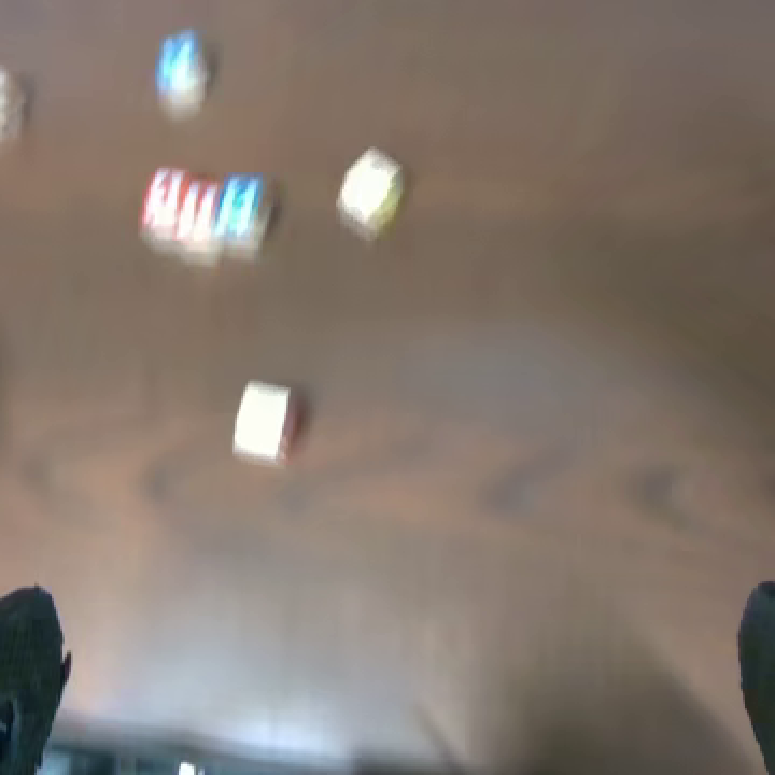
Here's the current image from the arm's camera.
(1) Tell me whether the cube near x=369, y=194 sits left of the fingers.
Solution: Yes.
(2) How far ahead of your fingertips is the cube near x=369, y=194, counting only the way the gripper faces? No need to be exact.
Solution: Roughly 44 centimetres.
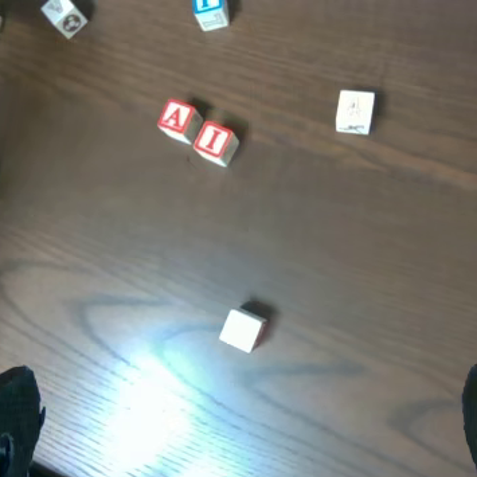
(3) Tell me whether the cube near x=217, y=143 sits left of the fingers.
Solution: Yes.
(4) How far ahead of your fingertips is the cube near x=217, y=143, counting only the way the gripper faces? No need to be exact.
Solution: Roughly 34 centimetres.
